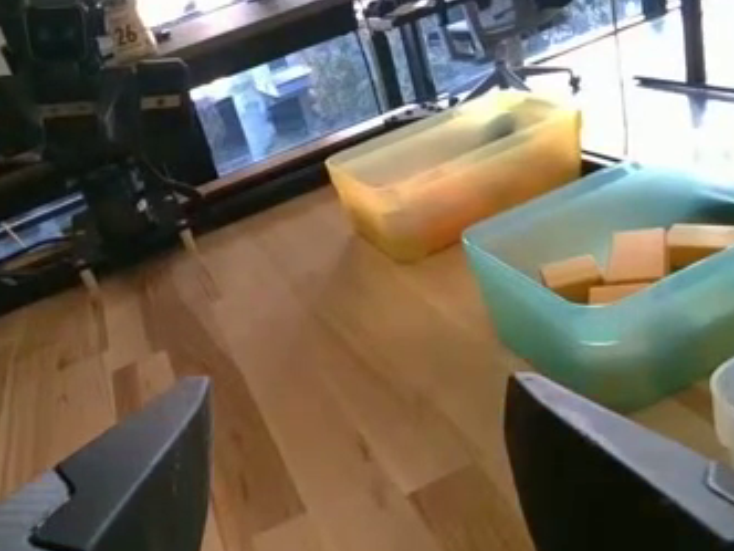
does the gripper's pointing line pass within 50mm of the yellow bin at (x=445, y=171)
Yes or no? no
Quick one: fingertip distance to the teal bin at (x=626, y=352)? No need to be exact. about 255mm
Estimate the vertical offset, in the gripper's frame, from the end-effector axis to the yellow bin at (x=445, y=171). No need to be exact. down 54mm
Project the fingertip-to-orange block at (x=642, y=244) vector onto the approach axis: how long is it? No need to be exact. about 300mm
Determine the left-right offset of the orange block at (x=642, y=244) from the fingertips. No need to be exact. right 187mm
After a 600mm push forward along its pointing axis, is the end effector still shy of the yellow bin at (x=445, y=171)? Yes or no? no
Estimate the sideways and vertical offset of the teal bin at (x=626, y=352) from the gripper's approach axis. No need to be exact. right 137mm and down 88mm
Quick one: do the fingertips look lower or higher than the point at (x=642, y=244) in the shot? lower
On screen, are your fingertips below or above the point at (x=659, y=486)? above
